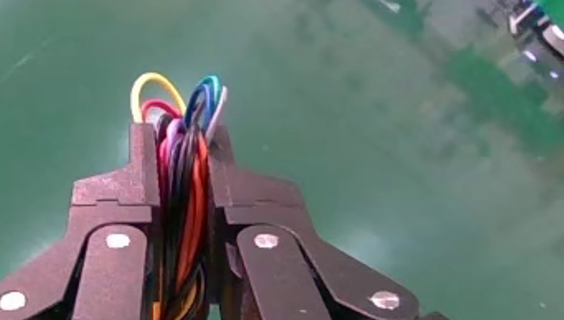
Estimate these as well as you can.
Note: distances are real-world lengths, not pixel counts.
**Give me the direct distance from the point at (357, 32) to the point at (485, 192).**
0.91 meters.

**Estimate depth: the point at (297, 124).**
2.56 meters.

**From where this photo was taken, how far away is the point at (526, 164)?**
3.79 meters.

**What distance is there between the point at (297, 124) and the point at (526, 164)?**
1.66 meters.

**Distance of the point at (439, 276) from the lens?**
2.53 meters.

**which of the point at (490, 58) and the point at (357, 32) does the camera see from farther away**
The point at (490, 58).

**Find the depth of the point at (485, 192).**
3.23 meters.

